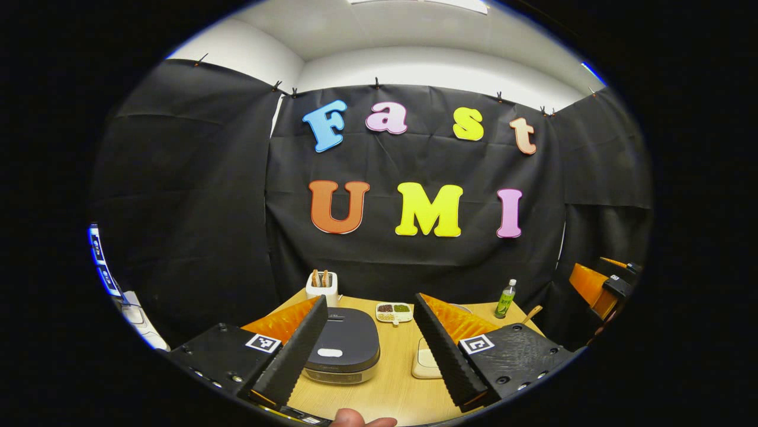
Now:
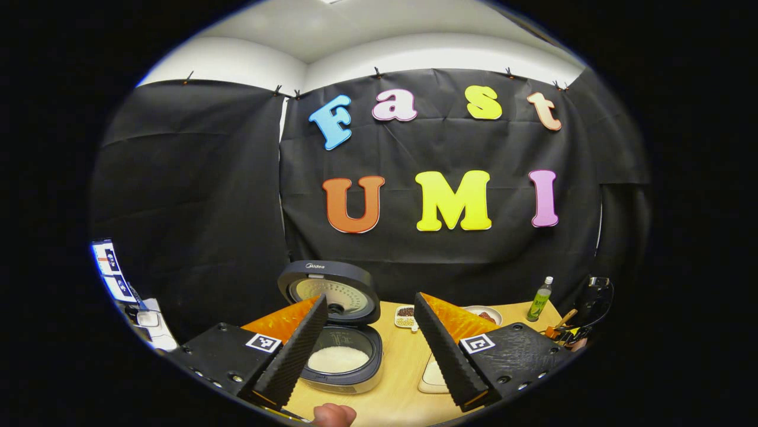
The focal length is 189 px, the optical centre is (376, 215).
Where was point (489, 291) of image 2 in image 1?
[457, 291]
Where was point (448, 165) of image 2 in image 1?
[428, 178]
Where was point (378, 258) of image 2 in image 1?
[357, 258]
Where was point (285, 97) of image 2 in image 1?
[282, 94]
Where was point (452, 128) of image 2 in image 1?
[436, 145]
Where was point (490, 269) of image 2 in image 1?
[458, 272]
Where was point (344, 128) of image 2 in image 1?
[337, 133]
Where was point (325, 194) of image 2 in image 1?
[311, 195]
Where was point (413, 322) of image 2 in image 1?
[393, 317]
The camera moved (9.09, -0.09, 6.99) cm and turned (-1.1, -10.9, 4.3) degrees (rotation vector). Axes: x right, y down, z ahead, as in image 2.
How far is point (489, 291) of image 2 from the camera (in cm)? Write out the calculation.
Match in image 1: (457, 291)
Lens distortion: too large to triangulate
Depth ≈ 71.6 cm
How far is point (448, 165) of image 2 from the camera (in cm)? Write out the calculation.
Match in image 1: (428, 178)
Lens distortion: too large to triangulate
Depth ≈ 78.5 cm
